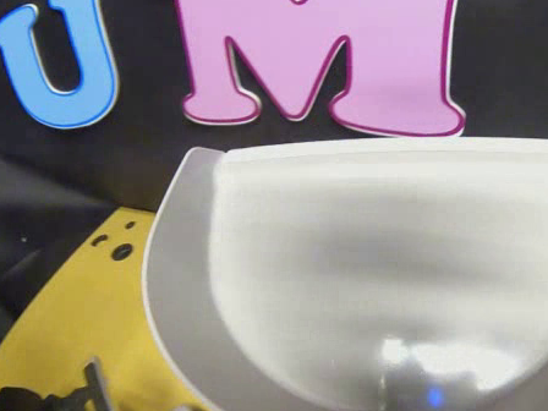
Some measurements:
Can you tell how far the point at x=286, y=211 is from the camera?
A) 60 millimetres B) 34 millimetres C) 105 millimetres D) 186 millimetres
D

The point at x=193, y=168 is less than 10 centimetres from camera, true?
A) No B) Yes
A

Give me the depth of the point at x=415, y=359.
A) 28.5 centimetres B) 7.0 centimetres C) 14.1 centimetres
C

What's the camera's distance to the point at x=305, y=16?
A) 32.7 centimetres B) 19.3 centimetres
A

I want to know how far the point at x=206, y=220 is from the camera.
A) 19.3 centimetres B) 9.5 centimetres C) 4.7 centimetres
A

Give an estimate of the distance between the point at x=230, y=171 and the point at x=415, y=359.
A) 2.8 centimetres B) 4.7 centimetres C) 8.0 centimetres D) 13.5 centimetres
D

